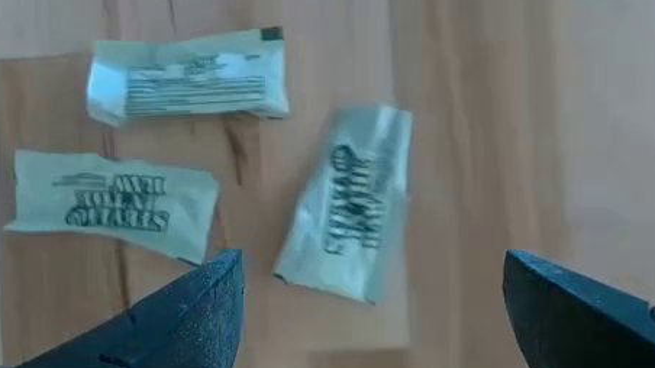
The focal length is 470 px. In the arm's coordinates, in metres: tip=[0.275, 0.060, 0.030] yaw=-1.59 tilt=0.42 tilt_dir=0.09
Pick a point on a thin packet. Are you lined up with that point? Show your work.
Thin packet: pixel (344, 245)
Spot straight below the gripper: (375, 252)
Gap right in the image ≈ -0.010 m
Gap up in the image ≈ 0.002 m
Image right, in the arm's axes = (cos(yaw), sin(yaw)) = (cos(-1.59), sin(-1.59)) = (-0.019, -1.000)
Image up, in the arm's axes = (-sin(yaw), cos(yaw)) = (1.000, -0.019)
Move = gap right × image right + gap up × image up = -0.010 × (-0.019, -1.000) + 0.002 × (1.000, -0.019) = (0.002, 0.010) m
Goal = tip + move = (0.275, 0.060) + (0.002, 0.010) = (0.277, 0.070) m
Length of the move = √(0.002² + 0.010²) = 0.010 m
Lined up (within 0.02 m)? 0.010 < 0.02, so yes
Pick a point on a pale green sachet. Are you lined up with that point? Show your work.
Pale green sachet: pixel (215, 74)
Spot straight below the gripper: (375, 252)
Gap right in the image ≈ -0.049 m
Gap up in the image ≈ 0.055 m
Image right, in the arm's axes = (cos(yaw), sin(yaw)) = (cos(-1.59), sin(-1.59)) = (-0.019, -1.000)
Image up, in the arm's axes = (-sin(yaw), cos(yaw)) = (1.000, -0.019)
Move = gap right × image right + gap up × image up = -0.049 × (-0.019, -1.000) + 0.055 × (1.000, -0.019) = (0.056, 0.048) m
Goal = tip + move = (0.275, 0.060) + (0.056, 0.048) = (0.331, 0.108) m
Length of the move = √(0.056² + 0.048²) = 0.074 m
Lined up (within 0.02 m)? 0.074 ≥ 0.02, so no
